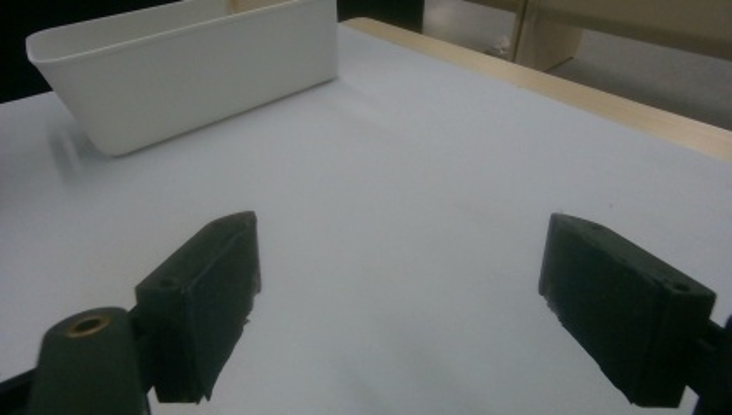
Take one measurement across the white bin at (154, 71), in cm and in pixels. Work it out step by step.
True span ≈ 25.6 cm
Edges: (61, 96), (335, 39)
Span in pixels = sqrt((335 - 61)^2 + (96 - 39)^2) = 280 px
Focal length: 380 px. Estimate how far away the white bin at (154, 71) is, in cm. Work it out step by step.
Distance = focal length * true span / span in pixels = 380 * 25.6 / 280 = 34.7 cm
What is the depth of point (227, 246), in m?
0.078
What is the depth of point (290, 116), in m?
0.386
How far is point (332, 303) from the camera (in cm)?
22.3
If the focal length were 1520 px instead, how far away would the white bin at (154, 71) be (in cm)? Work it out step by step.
Distance = focal length * true span / span in pixels = 1520 * 25.6 / 280 = 139.0 cm
